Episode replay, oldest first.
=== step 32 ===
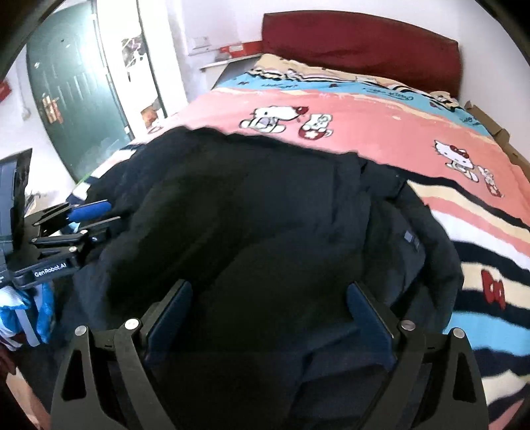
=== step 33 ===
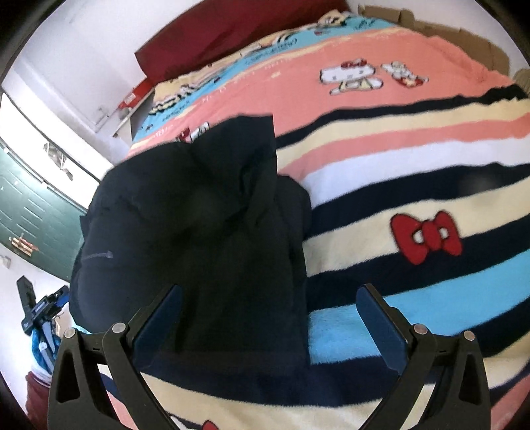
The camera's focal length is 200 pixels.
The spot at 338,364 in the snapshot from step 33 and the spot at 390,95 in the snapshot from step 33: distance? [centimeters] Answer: Looks like 39.9 cm.
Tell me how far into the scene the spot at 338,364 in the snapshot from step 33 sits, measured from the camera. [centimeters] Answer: Roughly 12.2 cm.
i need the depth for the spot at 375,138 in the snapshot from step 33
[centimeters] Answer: 22.4 cm from the camera.
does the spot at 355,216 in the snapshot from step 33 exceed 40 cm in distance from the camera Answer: no
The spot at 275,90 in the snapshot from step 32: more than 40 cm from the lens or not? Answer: yes
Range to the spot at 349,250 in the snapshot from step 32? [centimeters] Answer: Estimated at 13.0 cm.
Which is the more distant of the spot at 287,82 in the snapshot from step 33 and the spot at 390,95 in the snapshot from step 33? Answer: I think the spot at 287,82 in the snapshot from step 33.
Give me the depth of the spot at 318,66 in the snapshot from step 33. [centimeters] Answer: Its depth is about 41.9 cm.
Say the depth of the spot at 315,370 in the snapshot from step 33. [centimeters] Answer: Roughly 12.5 cm.
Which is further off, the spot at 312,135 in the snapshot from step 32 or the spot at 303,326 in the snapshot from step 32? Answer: The spot at 312,135 in the snapshot from step 32 sits farther back.
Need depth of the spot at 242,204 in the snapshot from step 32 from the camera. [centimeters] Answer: Roughly 14.5 cm from the viewpoint.
